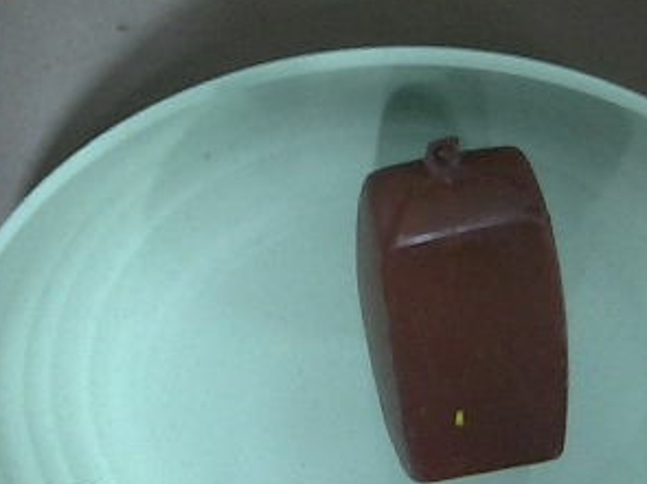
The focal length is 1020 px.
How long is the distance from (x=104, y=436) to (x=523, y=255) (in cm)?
11.9

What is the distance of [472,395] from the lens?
0.187 metres

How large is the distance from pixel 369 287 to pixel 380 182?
0.021 metres

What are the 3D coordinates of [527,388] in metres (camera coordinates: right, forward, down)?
(0.037, 0.187, 0.026)

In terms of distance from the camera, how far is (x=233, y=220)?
21.9cm

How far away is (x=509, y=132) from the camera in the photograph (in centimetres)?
20.5

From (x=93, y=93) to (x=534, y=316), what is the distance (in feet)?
0.327

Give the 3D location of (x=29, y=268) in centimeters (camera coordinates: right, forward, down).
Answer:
(-6.0, 21.1, 0.5)

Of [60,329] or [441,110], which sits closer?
[441,110]

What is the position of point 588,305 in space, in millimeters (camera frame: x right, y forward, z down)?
(59, 228, 14)

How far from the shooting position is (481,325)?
0.182 meters

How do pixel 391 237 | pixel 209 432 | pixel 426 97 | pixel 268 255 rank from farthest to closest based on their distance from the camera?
1. pixel 209 432
2. pixel 268 255
3. pixel 426 97
4. pixel 391 237

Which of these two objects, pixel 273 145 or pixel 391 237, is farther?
pixel 273 145

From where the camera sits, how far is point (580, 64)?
20.4cm

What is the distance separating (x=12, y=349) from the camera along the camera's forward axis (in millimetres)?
225

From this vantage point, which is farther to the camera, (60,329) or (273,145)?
(60,329)

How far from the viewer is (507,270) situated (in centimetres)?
17.9

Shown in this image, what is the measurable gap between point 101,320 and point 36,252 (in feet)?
0.094

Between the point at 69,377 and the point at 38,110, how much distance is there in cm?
6.4

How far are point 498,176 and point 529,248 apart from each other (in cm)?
1.4

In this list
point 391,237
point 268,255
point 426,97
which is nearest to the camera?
point 391,237

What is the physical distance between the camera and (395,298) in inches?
7.12

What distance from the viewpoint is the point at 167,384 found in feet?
0.790
